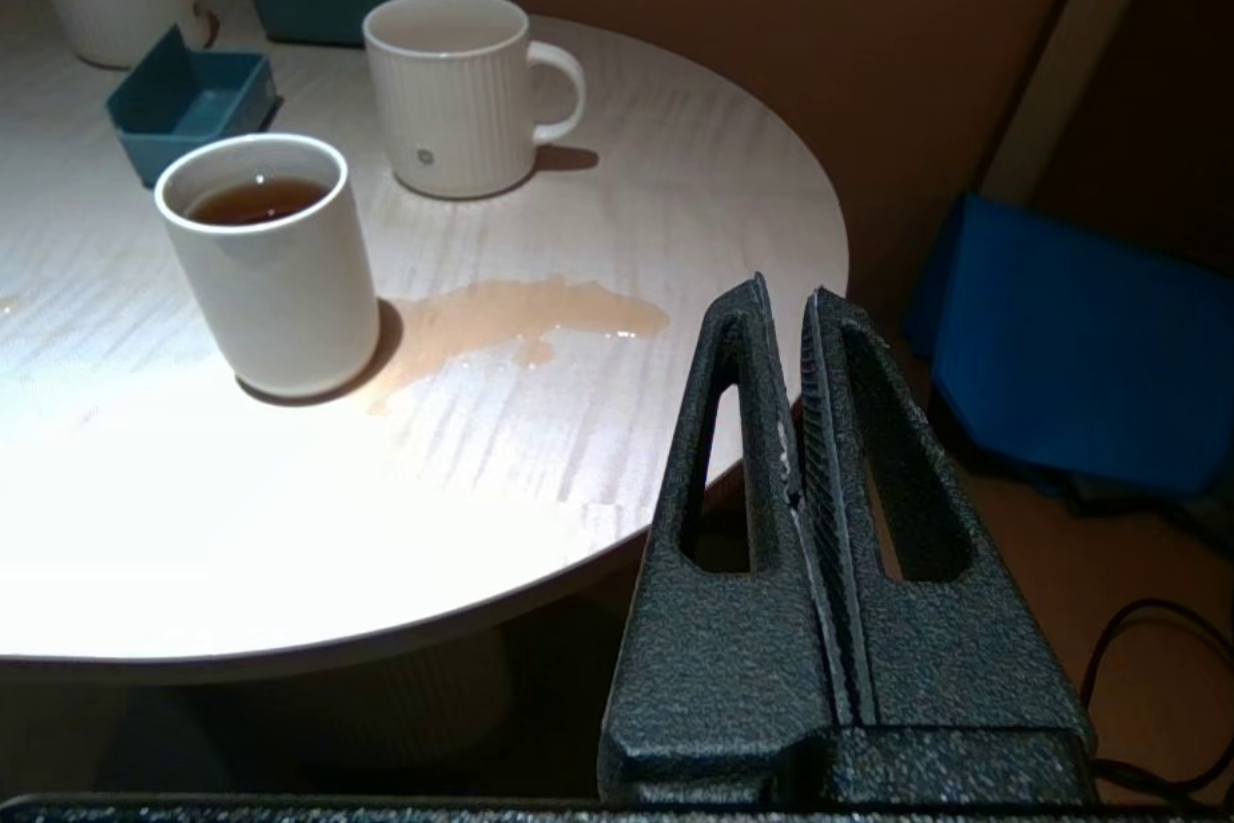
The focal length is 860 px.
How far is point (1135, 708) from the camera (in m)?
0.627
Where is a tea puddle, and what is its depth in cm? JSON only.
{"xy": [513, 317], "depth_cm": 44.9}
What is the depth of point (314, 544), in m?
0.340
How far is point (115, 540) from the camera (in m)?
0.335
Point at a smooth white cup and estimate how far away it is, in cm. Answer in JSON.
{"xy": [267, 262], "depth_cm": 33.5}
